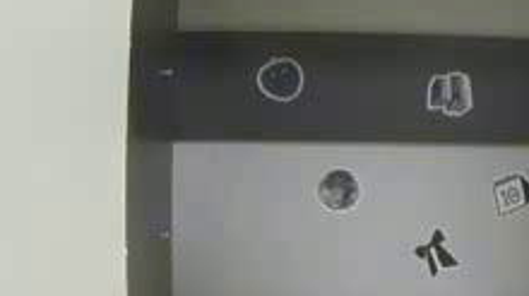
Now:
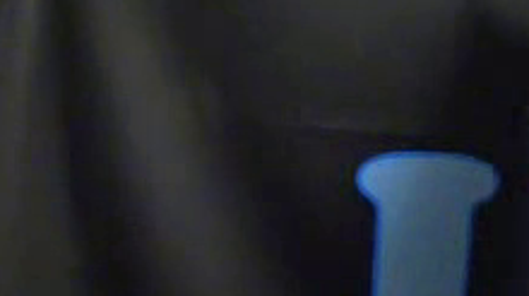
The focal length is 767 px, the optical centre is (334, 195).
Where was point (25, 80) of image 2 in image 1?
out of view
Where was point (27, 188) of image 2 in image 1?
out of view
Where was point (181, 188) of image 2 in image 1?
out of view
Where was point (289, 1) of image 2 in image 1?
out of view
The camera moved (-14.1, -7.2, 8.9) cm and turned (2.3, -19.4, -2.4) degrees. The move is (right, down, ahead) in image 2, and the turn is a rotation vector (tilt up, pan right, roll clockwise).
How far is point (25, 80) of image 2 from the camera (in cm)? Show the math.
Same point in image 1: out of view, so can't triangulate
Depth by eye ~ 91.3 cm
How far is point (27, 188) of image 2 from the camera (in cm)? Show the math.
Same point in image 1: out of view, so can't triangulate
Depth by eye ~ 91.6 cm
